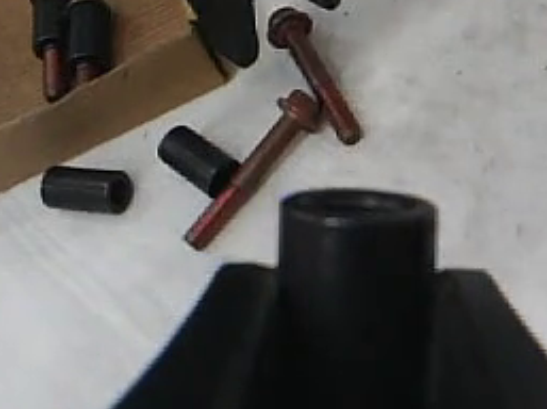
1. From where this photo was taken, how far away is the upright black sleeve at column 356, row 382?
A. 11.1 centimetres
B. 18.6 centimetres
A
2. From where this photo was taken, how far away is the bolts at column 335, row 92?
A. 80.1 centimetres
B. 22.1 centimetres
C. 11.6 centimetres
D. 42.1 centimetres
D
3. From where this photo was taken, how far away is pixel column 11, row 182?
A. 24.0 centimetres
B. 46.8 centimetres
B
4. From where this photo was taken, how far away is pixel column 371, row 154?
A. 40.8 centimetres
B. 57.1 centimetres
A
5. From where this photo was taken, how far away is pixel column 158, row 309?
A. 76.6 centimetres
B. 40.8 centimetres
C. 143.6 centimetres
B
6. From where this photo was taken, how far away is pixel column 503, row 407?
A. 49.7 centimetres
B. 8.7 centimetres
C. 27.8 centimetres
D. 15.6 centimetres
B
